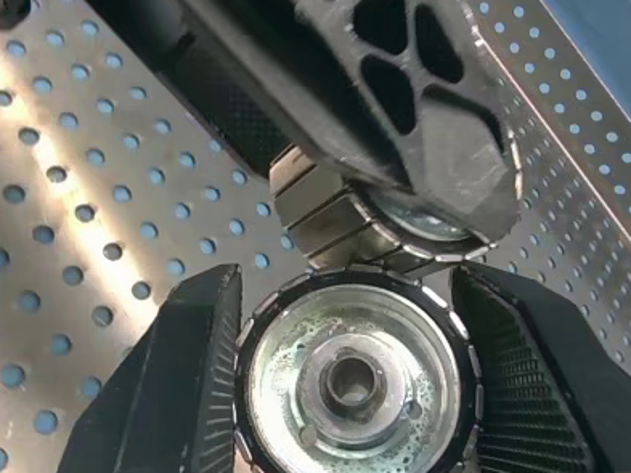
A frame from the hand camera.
The surface at (427, 465) lies at roughly 8.8 centimetres from the camera.
From the viewpoint of this photo, the surface at (590, 114) is 42.3 centimetres away.
Of the surface at (182, 236) and the surface at (626, 316), the more remote from the camera is the surface at (626, 316).
From the surface at (182, 236) to the surface at (182, 375) it is 16.6 centimetres.
In the comparison between the surface at (313, 143) and the surface at (40, 355), the closer to the camera is the surface at (313, 143).
From where the picture was taken, the surface at (182, 375) is about 7.0 centimetres away.
